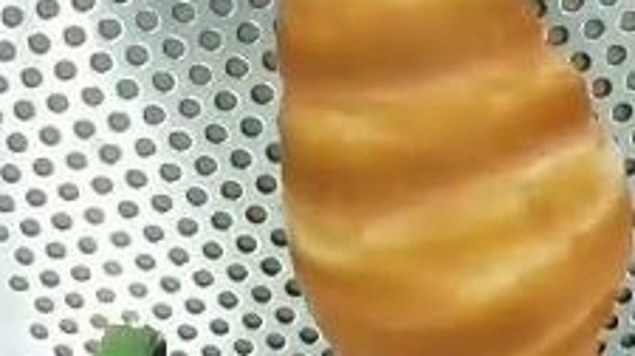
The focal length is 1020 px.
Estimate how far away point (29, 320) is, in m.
0.23
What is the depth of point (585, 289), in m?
0.19
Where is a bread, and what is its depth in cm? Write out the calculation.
Pixel: (458, 196)
Endpoints: (290, 249), (592, 114)
Span in pixels = sqrt((592 - 290)^2 + (249 - 114)^2) = 331 px
Physical span ≈ 6.2 cm
Distance = focal length * physical span / span in pixels = 1020 * 6.2 / 331 = 19.1 cm
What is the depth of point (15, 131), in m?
0.21
